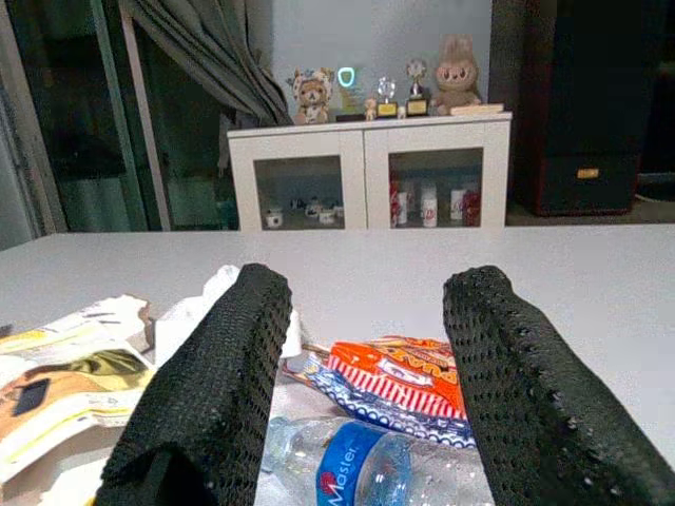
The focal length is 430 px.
Of the pair the surface at <326, 228> and the surface at <524, 377>, the one farther out is the surface at <326, 228>.
The range from the camera to the surface at <531, 487> is 2.6 inches.
Along the camera's viewing axis, the surface at <397, 399> is 10.4 inches out.
distance from the surface at <531, 487> to the surface at <524, 377> is roughly 0.7 inches
Seen from the camera, the surface at <441, 449> lies at a depth of 9.4 inches.
Measured in 3D, the distance from the surface at <441, 449> to the surface at <232, 410> is 8.3 inches.
By my estimate, the surface at <179, 365> is 2.6 inches from the camera.
The estimated depth of the surface at <232, 410> from the camera is 2.5 inches.
